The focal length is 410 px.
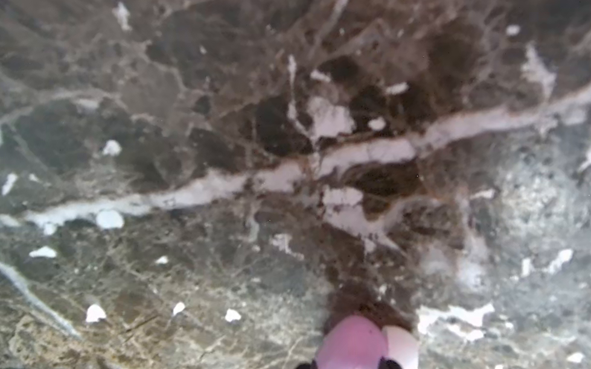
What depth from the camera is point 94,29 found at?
0.093 metres

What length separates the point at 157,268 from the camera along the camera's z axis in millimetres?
121

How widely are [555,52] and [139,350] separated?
0.139 meters

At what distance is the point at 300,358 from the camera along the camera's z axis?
124mm

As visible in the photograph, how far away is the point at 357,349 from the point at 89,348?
0.093 m

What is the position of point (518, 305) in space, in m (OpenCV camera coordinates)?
(0.055, 0.028, 0.097)

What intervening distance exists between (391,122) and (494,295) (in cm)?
4.9

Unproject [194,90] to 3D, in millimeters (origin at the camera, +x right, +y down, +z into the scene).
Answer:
(-22, -20, 94)

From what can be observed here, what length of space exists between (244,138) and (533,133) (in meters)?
0.063

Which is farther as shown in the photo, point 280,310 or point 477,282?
point 280,310

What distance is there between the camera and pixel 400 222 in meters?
0.095

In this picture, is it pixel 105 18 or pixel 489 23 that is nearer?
pixel 489 23

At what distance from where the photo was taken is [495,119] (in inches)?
3.09

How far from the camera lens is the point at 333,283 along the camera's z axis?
10.8 cm

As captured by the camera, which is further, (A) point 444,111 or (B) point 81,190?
(B) point 81,190

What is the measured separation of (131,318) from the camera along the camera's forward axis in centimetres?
13.3

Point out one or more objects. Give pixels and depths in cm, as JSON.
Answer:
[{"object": "lilac earbud", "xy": [348, 357], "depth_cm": 10.2}]

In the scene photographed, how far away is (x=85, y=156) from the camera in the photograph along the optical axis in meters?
0.110
